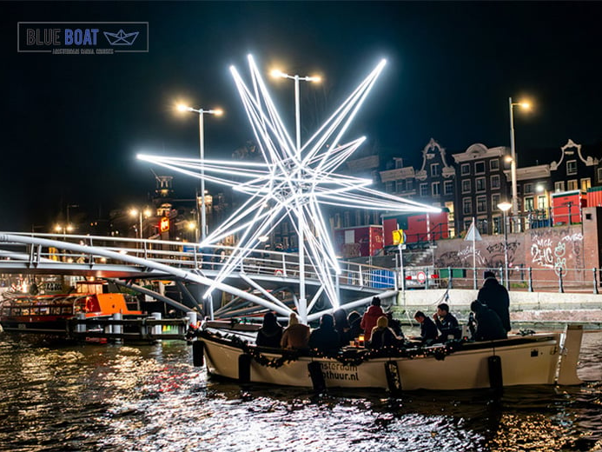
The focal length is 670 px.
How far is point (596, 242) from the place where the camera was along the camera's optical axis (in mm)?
38814

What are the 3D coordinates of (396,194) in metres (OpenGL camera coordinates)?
(10.08, 3.34, -70.71)

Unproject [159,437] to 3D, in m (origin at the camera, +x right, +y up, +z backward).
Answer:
(-2.81, -4.20, -13.29)

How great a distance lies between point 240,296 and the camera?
3453 cm

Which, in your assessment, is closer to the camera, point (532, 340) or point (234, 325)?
point (532, 340)

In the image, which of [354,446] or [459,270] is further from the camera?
[459,270]

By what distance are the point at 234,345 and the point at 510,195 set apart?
4704cm

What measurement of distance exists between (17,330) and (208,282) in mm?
23183

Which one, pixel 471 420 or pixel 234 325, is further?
pixel 234 325

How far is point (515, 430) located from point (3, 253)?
2286 centimetres

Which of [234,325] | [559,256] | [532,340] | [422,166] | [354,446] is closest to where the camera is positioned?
[354,446]

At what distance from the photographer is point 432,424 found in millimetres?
13411

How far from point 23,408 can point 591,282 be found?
29.9 meters

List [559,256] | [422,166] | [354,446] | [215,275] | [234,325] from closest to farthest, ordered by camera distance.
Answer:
[354,446] < [234,325] < [215,275] < [559,256] < [422,166]

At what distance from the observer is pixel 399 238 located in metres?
53.0

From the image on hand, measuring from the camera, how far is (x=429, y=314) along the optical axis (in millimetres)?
36670

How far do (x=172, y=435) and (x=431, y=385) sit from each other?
20.7 feet

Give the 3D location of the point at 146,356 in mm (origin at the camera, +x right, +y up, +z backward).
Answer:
(-6376, -5391, -27628)

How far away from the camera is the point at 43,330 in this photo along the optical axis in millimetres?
45529

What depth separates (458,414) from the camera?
46.1 feet

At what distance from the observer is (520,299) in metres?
33.3

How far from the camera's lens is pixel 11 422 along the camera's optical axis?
15.0 meters

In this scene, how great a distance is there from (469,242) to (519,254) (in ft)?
13.3
